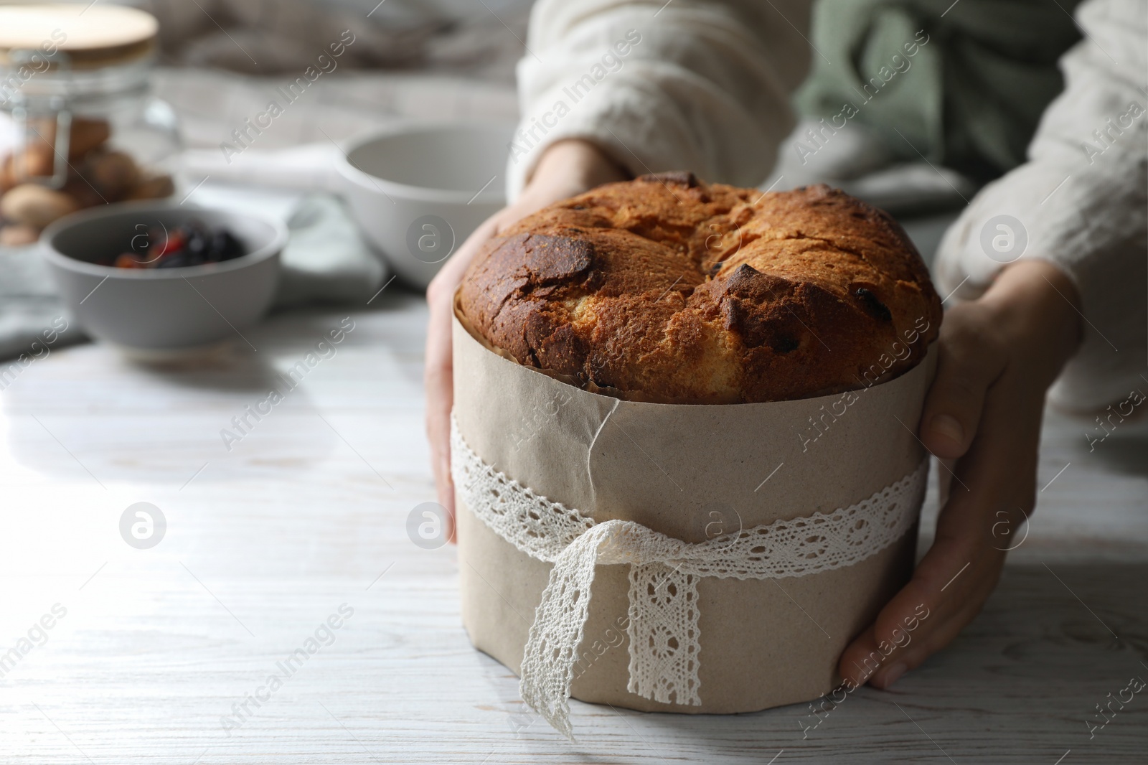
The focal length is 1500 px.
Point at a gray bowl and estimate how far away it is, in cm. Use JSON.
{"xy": [162, 290], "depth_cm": 76.8}
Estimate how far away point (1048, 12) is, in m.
0.92
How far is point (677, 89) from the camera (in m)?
0.74
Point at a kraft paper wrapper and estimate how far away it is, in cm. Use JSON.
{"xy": [681, 506], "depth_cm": 51.2}
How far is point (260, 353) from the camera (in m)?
0.82
